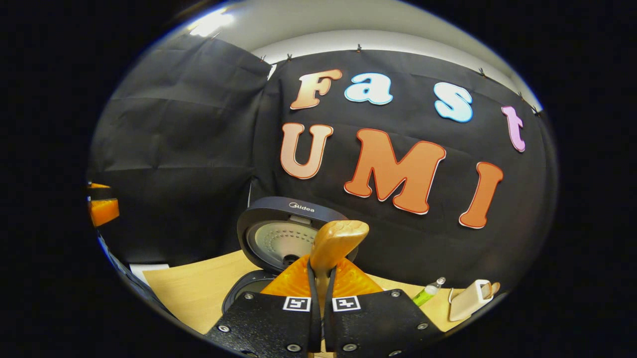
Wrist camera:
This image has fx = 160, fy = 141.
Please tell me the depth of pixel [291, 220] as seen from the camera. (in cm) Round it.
Approximately 21 cm
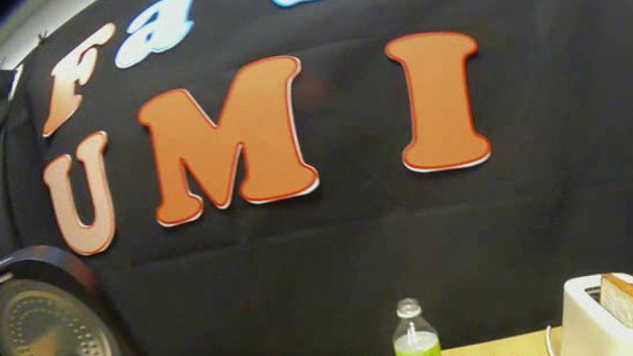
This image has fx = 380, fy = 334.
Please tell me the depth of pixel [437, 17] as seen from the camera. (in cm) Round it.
Approximately 62 cm
